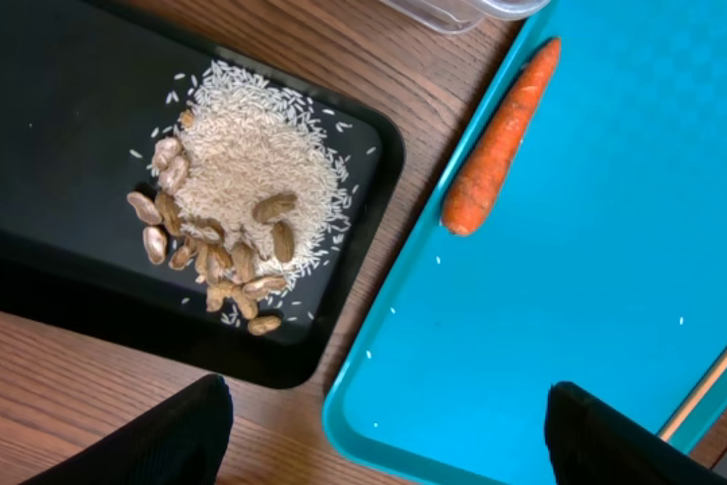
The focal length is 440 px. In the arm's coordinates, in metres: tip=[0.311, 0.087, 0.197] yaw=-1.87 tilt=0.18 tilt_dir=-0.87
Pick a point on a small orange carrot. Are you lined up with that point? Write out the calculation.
Small orange carrot: pixel (474, 190)
Where the gripper would land: (359, 203)
Error right in the picture ≈ 0.070 m
Error up in the picture ≈ 0.012 m
Picture right, in the arm's axes = (cos(yaw), sin(yaw)) = (cos(-1.87), sin(-1.87)) = (-0.295, -0.956)
Picture up, in the arm's axes = (-sin(yaw), cos(yaw)) = (0.956, -0.295)
Move = error right · picture right + error up · picture up = 0.070 · (-0.295, -0.956) + 0.012 · (0.956, -0.295) = (-0.009, -0.070) m
Target = tip + move = (0.311, 0.087) + (-0.009, -0.070) = (0.302, 0.017) m
Length of the move = √((-0.009)² + (-0.070)²) = 0.071 m
Lined up (within 0.02 m)? 0.071 ≥ 0.02, so no
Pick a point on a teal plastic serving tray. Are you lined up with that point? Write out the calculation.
Teal plastic serving tray: pixel (650, 228)
Where the gripper would land: (359, 203)
Error right in the picture ≈ 0.206 m
Error up in the picture ≈ -0.020 m
Picture right, in the arm's axes = (cos(yaw), sin(yaw)) = (cos(-1.87), sin(-1.87)) = (-0.295, -0.956)
Picture up, in the arm's axes = (-sin(yaw), cos(yaw)) = (0.956, -0.295)
Move = error right · picture right + error up · picture up = 0.206 · (-0.295, -0.956) + (-0.020) · (0.956, -0.295) = (-0.080, -0.191) m
Target = tip + move = (0.311, 0.087) + (-0.080, -0.191) = (0.231, -0.104) m
Length of the move = √((-0.080)² + (-0.191)²) = 0.207 m
Lined up (within 0.02 m)? 0.207 ≥ 0.02, so no
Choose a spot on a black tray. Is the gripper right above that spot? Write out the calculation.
Black tray: pixel (73, 62)
Where the gripper would land: (359, 203)
Error right in the picture ≈ -0.161 m
Error up in the picture ≈ 0.083 m
Picture right, in the arm's axes = (cos(yaw), sin(yaw)) = (cos(-1.87), sin(-1.87)) = (-0.295, -0.956)
Picture up, in the arm's axes = (-sin(yaw), cos(yaw)) = (0.956, -0.295)
Move = error right · picture right + error up · picture up = -0.161 · (-0.295, -0.956) + 0.083 · (0.956, -0.295) = (0.127, 0.129) m
Target = tip + move = (0.311, 0.087) + (0.127, 0.129) = (0.438, 0.216) m
Length of the move = √(0.127² + 0.129²) = 0.181 m
Lined up (within 0.02 m)? 0.181 ≥ 0.02, so no
